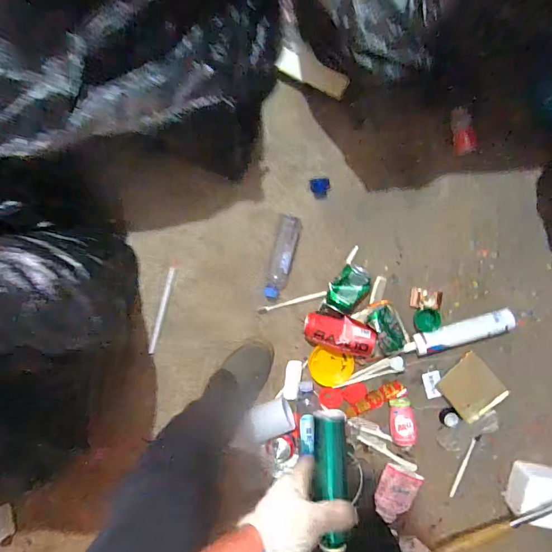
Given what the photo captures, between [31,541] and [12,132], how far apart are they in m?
1.032

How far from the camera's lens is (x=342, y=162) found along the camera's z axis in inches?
33.15

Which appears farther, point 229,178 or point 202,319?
point 202,319

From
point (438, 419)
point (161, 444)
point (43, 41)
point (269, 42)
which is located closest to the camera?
point (43, 41)

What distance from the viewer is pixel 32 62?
0.625m

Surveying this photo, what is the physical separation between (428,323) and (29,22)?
95.9cm

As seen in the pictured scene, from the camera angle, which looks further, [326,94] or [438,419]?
[438,419]

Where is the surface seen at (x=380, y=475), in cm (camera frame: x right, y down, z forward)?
(26.1, 49.5, 92.3)

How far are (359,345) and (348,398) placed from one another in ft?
0.554

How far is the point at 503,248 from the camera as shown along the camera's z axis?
830 mm

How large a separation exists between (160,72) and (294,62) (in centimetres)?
26.9

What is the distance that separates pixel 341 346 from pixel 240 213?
1.262 feet

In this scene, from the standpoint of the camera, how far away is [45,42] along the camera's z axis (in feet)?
2.039

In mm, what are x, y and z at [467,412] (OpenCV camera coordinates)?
(459, 327, 889)

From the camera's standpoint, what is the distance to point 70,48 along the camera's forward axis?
24.81 inches

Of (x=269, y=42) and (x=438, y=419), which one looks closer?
(x=269, y=42)

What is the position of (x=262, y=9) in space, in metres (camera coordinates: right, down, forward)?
(-0.025, -0.500, 0.695)

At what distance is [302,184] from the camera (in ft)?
2.837

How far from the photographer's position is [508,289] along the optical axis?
858mm

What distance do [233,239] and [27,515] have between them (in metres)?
0.903

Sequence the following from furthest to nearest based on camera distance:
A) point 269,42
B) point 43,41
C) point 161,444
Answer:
point 161,444
point 269,42
point 43,41

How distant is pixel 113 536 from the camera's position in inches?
30.25

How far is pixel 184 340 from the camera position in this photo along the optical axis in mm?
936
